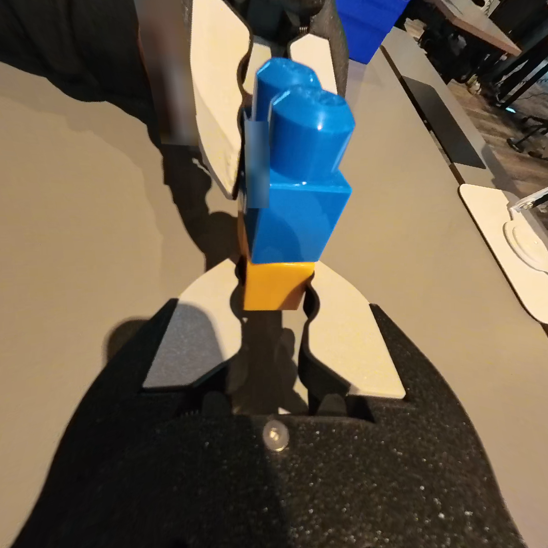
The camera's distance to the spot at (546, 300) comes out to 0.308 m.
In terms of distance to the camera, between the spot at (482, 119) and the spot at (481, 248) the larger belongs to the spot at (482, 119).
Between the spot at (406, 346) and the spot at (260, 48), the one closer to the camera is the spot at (406, 346).
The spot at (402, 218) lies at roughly 0.290 m from the camera.
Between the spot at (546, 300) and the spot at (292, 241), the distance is 0.421 m.
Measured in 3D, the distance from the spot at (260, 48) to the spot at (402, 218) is 0.238 m.
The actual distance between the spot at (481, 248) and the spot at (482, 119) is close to 4.130 m.
